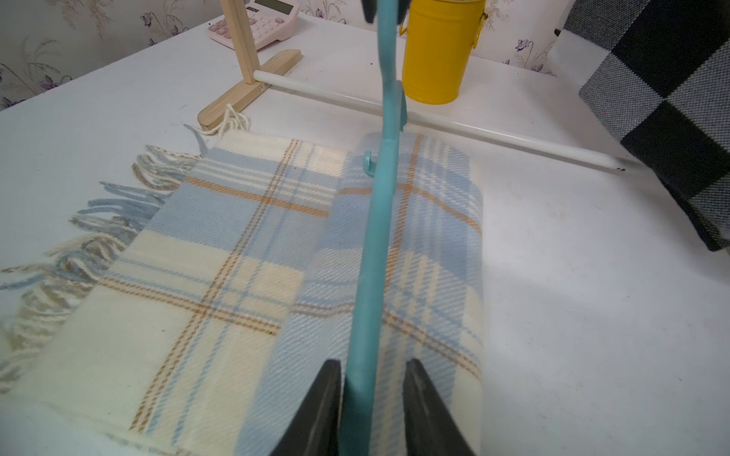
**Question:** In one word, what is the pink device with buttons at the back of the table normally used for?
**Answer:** Calculating

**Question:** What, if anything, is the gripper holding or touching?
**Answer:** The gripper appears to be holding a teal plastic object that resembles a clothes hanger.

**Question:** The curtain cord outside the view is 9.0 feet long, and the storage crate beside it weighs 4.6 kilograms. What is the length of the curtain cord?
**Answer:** The curtain cord is 9.0 feet long.

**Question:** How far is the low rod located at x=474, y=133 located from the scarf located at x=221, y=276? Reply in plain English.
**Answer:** Approximately 32.3 centimeters.

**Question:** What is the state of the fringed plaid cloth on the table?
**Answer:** Laid out and partly folded over

